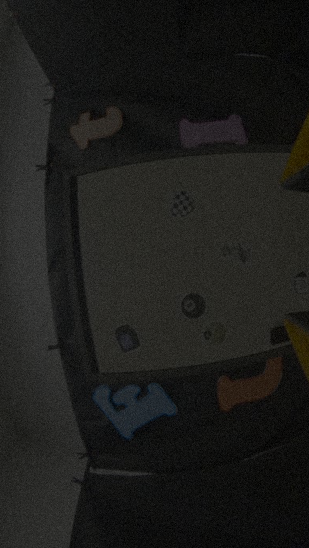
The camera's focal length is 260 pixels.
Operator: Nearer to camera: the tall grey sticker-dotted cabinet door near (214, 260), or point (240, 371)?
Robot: the tall grey sticker-dotted cabinet door near (214, 260)
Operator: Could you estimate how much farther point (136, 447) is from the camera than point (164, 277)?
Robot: 22.7in
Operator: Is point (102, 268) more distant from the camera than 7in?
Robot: yes
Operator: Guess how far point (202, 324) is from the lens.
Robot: 15.7in
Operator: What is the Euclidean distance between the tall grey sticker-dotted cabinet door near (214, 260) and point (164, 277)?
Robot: 3.7in
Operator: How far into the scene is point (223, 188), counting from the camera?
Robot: 14.9in
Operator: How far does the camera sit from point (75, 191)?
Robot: 16.5in
